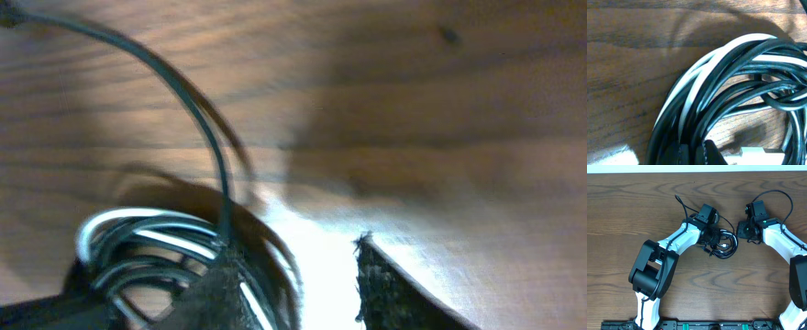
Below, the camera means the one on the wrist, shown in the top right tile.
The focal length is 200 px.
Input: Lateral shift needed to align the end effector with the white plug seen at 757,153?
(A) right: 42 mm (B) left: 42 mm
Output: A
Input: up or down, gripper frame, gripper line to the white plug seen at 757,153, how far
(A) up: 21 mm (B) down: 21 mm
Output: B
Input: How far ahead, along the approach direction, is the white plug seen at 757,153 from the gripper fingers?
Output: 19 mm
